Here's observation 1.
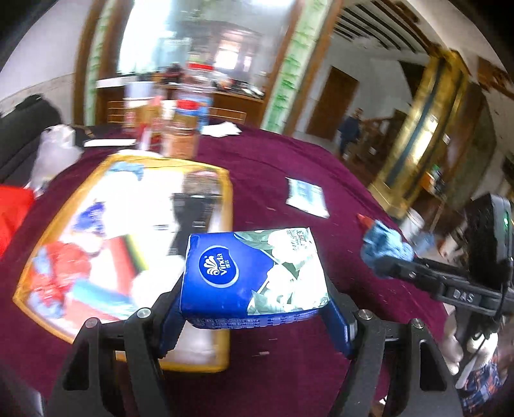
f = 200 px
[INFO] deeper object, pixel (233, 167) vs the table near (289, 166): table near (289, 166)
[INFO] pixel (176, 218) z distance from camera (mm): 237
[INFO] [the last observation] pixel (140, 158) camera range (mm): 309
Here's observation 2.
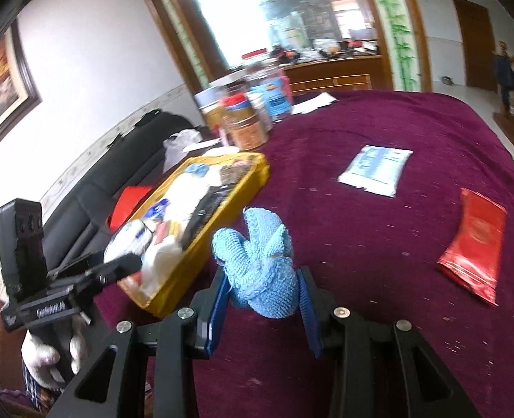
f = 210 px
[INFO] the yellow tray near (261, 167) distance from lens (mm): 361
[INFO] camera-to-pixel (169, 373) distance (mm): 43
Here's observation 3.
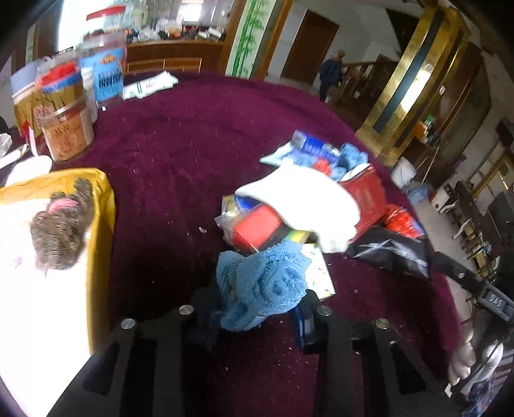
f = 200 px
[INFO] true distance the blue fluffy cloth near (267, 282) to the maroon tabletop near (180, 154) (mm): 214
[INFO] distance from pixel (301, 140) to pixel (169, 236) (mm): 228
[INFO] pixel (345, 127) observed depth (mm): 472
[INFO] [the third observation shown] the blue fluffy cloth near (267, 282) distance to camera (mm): 79
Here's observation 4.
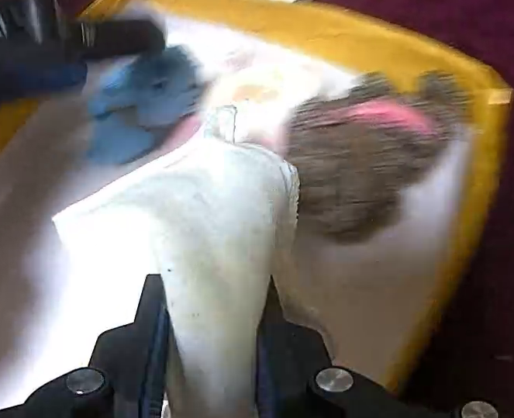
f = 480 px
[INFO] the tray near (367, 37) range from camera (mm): 203
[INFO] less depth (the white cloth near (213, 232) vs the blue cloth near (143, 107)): white cloth
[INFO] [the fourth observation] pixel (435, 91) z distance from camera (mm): 177
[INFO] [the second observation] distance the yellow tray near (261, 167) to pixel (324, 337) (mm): 321
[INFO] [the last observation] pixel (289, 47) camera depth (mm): 232
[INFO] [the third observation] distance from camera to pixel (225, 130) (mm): 294
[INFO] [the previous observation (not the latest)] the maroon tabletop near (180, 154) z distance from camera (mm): 231
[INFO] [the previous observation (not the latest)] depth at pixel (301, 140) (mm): 274
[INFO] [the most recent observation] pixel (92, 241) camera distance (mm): 128
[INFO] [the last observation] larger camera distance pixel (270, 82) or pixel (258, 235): pixel (270, 82)
